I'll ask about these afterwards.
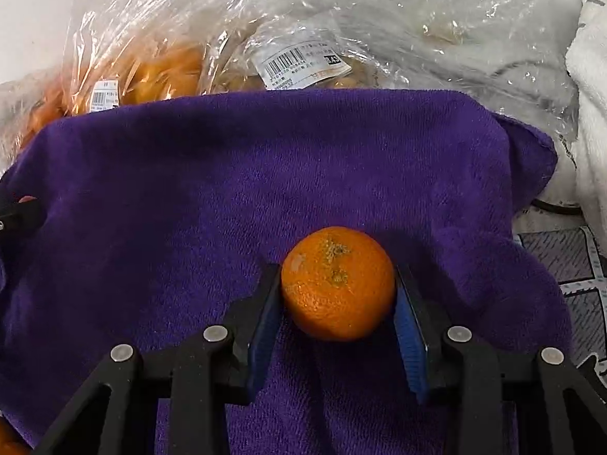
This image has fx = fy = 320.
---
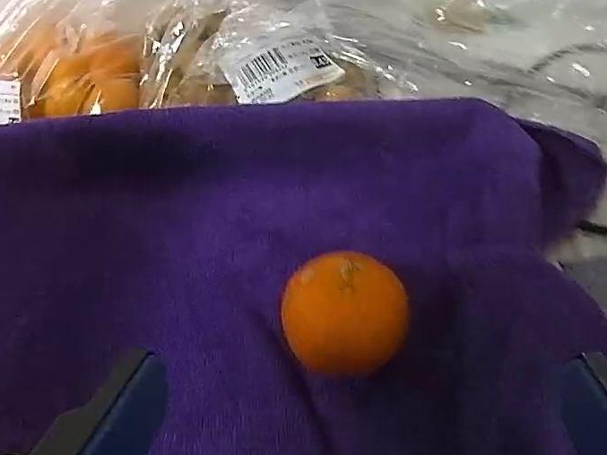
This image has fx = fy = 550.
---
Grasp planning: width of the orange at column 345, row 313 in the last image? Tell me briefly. Just about 4.1 centimetres.
